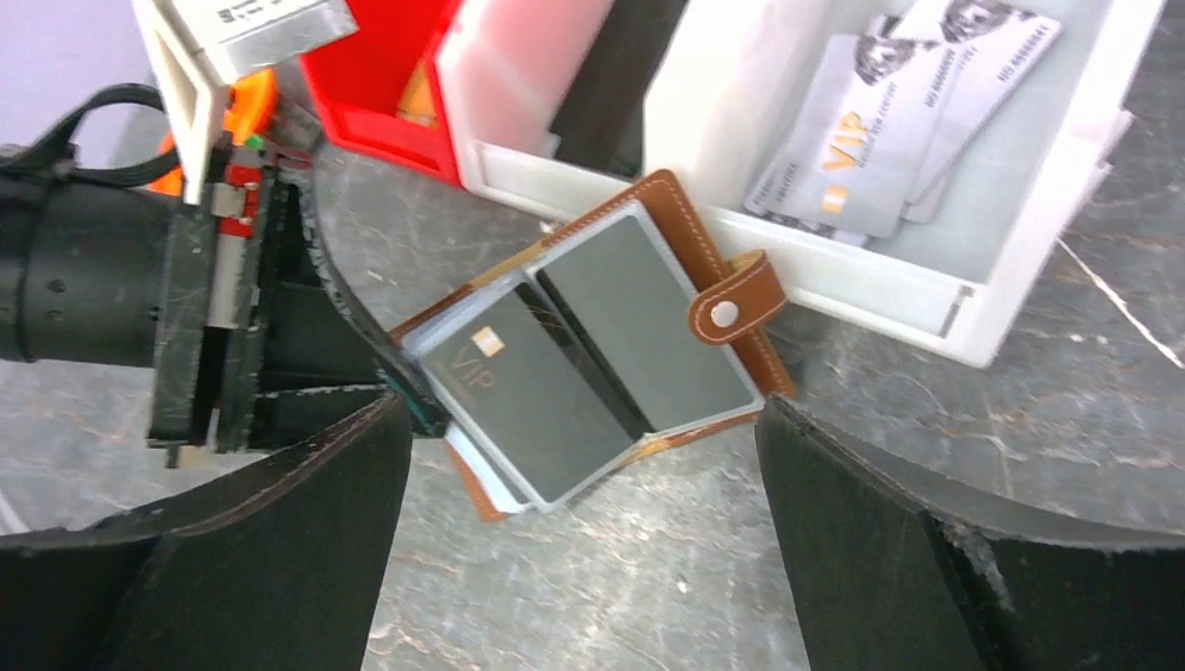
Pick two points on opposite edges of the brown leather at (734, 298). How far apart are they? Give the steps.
Real size ≈ 3.4 cm
Opposite edges: (689, 323), (777, 276)
Size in pixels = √((777 − 689)² + (323 − 276)²) = 100 px
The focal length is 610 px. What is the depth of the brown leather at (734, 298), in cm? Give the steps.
Distance = focal length × real size / size in pixels = 610 × 3.4 / 100 = 20.7 cm
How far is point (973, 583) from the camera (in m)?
0.065
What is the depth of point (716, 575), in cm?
24.2
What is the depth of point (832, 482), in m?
0.103
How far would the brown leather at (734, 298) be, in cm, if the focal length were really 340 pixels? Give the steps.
Distance = focal length × real size / size in pixels = 340 × 3.4 / 100 = 11.6 cm
